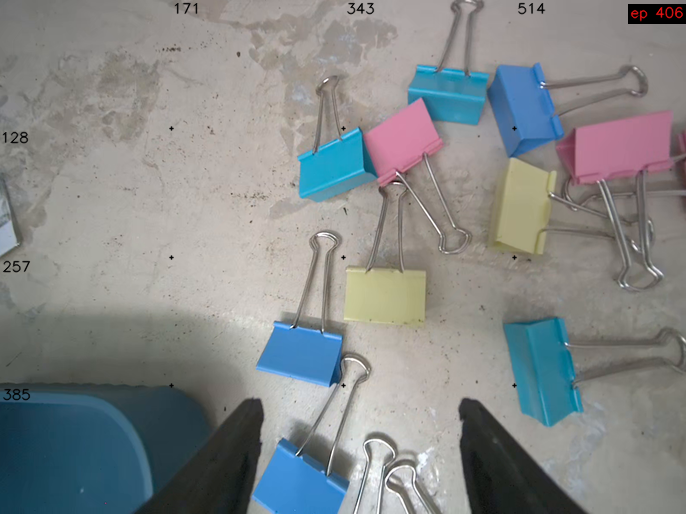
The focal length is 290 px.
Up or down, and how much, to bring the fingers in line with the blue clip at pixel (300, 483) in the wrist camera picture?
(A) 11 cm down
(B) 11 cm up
(A) 11 cm down

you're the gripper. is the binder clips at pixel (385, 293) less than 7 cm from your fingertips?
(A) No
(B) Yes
(A) No

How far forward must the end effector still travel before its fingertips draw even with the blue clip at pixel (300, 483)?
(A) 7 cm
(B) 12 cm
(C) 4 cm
(C) 4 cm

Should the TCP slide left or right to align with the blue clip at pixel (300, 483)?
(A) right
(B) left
(B) left

